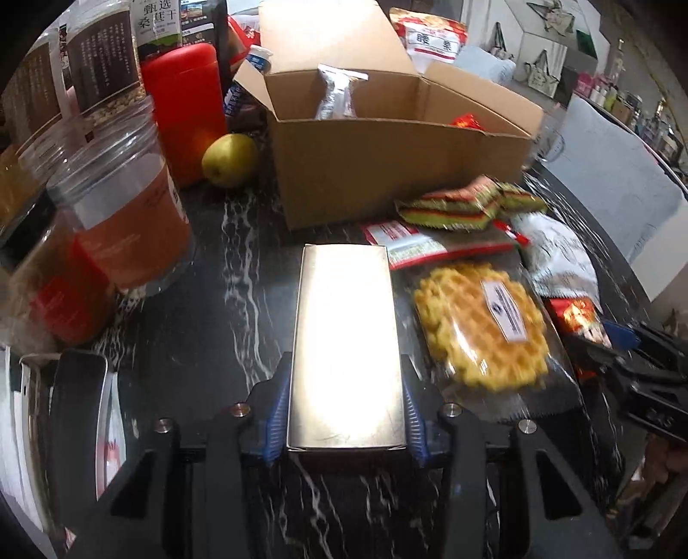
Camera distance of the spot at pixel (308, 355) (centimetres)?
~10cm
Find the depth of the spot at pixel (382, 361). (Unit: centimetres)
~9cm
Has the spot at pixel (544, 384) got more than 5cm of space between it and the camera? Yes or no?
yes
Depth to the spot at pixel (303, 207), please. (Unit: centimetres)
~18cm
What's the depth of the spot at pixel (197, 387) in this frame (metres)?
~0.13m
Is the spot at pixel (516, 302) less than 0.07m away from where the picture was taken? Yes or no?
no
